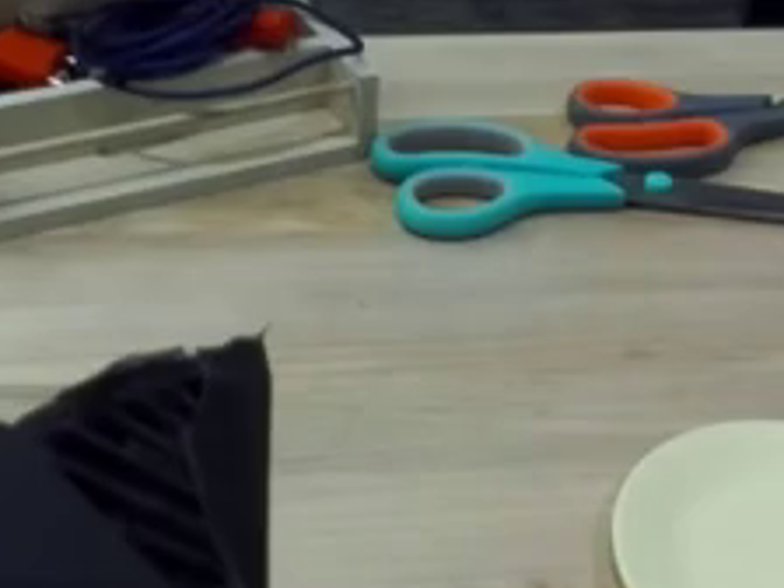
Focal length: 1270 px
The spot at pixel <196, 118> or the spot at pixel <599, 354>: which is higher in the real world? The spot at pixel <196, 118>.
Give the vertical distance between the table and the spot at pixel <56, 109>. 3.9 cm.
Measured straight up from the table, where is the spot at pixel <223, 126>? 1.7 cm.
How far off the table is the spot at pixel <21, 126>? 3.4 cm.
